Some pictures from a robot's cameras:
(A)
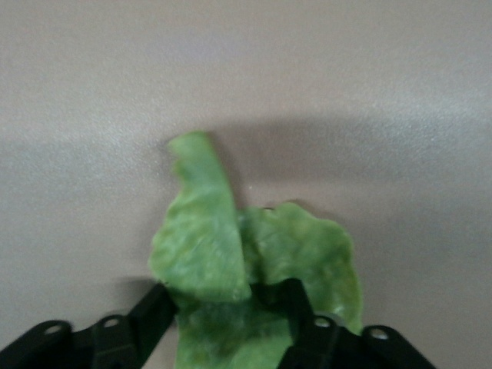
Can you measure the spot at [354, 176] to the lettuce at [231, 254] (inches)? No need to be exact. That's roughly 3 inches.
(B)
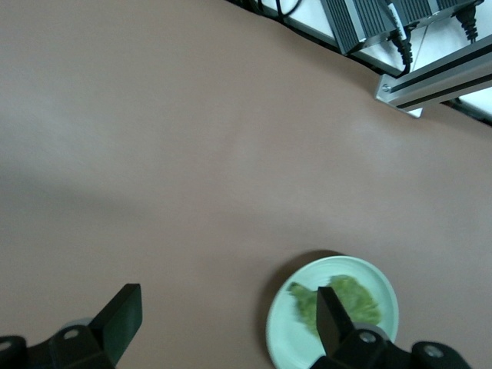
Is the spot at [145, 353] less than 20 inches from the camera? yes
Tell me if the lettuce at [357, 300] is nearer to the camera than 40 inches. yes
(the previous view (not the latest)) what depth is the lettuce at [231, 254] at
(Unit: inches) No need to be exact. Maybe 5 inches.
